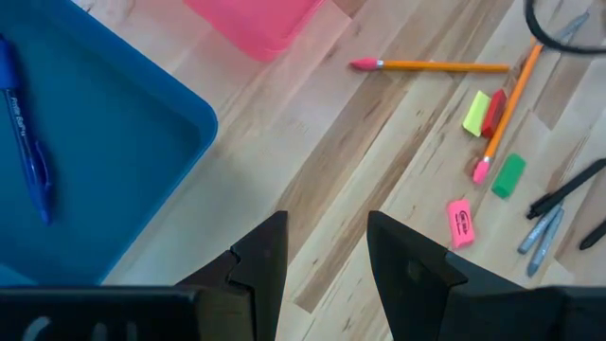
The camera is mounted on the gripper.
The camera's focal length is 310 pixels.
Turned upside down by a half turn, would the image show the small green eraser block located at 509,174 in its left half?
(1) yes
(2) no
(1)
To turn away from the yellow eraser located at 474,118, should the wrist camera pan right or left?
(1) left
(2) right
(1)
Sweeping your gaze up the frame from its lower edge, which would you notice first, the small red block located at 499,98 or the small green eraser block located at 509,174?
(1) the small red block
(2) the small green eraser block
(2)
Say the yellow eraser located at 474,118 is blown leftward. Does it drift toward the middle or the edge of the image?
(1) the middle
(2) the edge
(1)
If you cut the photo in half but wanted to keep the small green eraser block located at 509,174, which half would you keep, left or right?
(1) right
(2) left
(1)
